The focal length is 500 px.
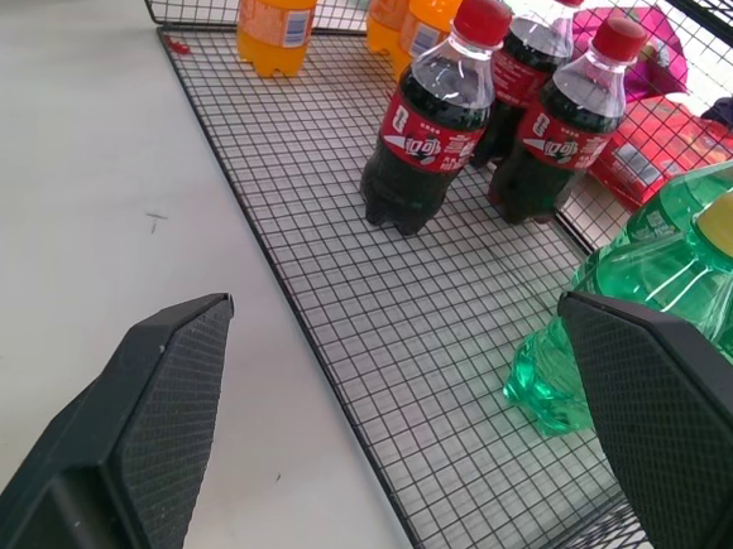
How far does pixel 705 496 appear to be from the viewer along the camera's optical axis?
0.064 metres

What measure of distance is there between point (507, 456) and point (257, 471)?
13.8 centimetres

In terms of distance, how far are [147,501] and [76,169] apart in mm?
310

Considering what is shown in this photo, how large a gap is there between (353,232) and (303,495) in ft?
0.590

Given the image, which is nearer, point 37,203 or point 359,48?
point 37,203

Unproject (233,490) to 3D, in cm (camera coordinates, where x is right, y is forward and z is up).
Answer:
(-6.1, 22.6, -9.9)

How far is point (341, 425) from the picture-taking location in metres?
0.261

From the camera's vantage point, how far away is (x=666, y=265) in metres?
0.215

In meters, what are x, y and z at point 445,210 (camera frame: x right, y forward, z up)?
(0.063, 0.400, 0.051)

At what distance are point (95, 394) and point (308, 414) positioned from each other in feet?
0.672

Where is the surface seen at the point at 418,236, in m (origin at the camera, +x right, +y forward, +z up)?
(0.039, 0.371, 0.028)

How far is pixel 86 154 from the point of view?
322 mm

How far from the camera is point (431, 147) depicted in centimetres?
30.4

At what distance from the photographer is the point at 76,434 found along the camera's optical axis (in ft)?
0.188

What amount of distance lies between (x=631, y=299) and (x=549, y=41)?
23.9cm

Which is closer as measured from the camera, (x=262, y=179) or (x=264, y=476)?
(x=264, y=476)

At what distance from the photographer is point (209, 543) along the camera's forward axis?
0.690ft

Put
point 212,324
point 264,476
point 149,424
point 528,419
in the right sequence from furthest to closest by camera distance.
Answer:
1. point 528,419
2. point 264,476
3. point 212,324
4. point 149,424

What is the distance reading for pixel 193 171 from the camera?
34.4 centimetres

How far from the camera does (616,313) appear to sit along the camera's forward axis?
0.086 m

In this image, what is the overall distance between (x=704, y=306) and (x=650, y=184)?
10.39 inches

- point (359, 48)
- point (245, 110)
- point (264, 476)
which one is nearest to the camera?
point (264, 476)

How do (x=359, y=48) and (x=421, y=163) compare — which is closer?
(x=421, y=163)
